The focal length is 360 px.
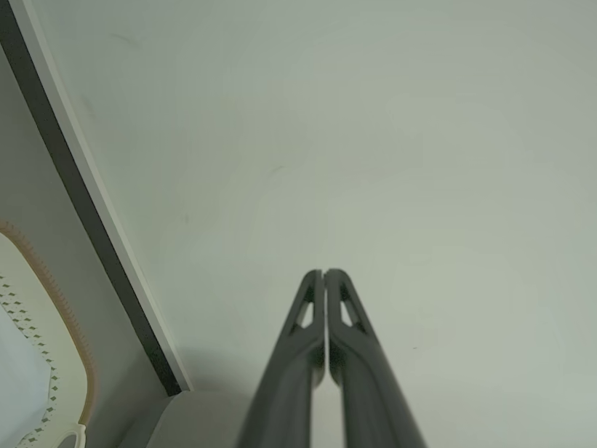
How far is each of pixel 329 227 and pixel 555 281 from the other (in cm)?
42.3

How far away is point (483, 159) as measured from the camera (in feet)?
1.75

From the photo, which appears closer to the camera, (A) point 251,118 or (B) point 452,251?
(A) point 251,118

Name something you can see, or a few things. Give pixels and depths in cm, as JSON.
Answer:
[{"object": "plain white wall", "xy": [505, 156], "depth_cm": 52.7}]

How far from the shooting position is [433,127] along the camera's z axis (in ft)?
1.72

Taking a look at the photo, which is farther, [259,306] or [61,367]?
[259,306]

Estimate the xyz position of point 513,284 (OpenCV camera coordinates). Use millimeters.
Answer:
(393, 109, 621)

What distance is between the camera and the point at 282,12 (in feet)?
1.59

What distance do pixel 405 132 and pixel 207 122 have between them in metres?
0.30

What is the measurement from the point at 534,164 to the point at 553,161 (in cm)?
2.8

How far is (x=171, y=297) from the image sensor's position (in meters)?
0.73

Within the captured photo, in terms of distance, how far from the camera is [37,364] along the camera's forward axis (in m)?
0.45

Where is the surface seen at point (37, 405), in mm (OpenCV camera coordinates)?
(-333, 231, 440)

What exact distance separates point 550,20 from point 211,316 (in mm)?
741

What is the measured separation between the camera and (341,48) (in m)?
0.49

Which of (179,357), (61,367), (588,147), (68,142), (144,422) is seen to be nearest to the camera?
(61,367)

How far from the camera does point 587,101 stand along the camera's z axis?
47.9 centimetres

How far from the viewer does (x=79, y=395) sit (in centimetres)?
44.9
